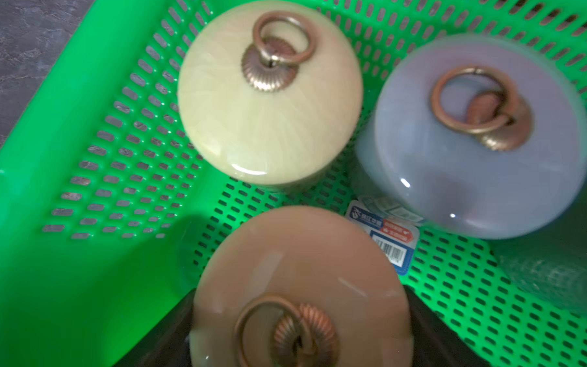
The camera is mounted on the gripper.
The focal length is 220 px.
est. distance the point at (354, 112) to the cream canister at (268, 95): 3.6 cm.
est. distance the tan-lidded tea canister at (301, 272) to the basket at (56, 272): 11.7 cm.
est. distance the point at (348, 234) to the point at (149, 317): 14.0 cm.
